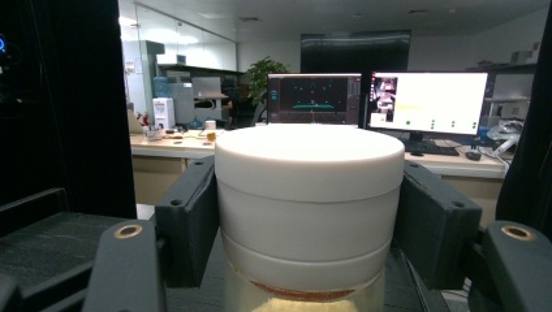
Measured from the camera, point (526,14) is 4.53 metres away.
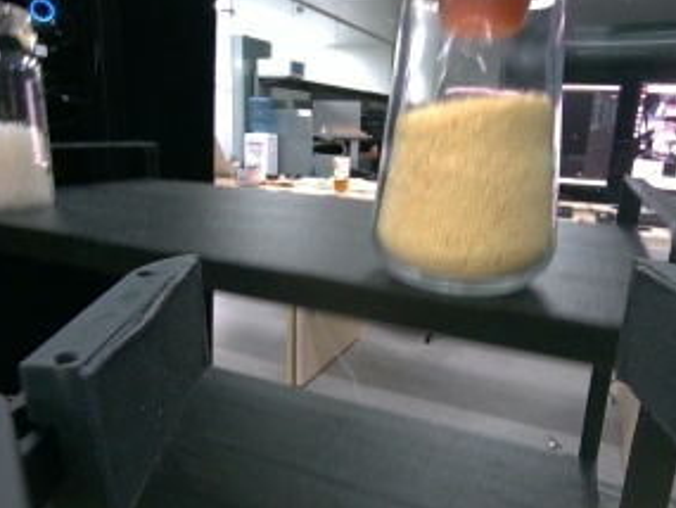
Measured from the camera, point (84,110) is 1.37 metres away.
